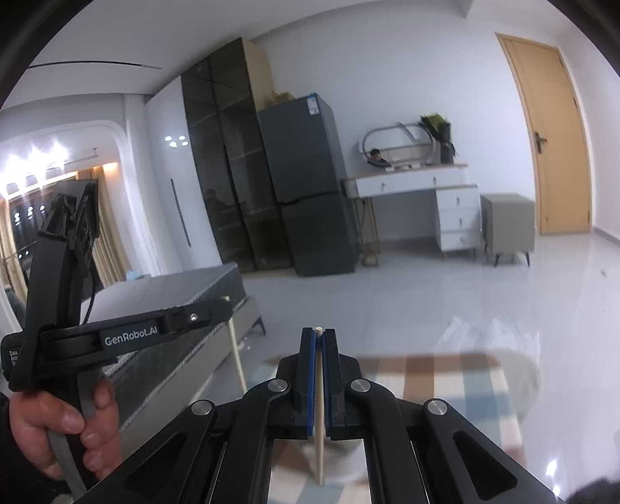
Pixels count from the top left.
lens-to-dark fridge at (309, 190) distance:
1755 mm.
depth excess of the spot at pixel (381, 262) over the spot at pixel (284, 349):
810 mm.
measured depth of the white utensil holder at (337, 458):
216 mm.
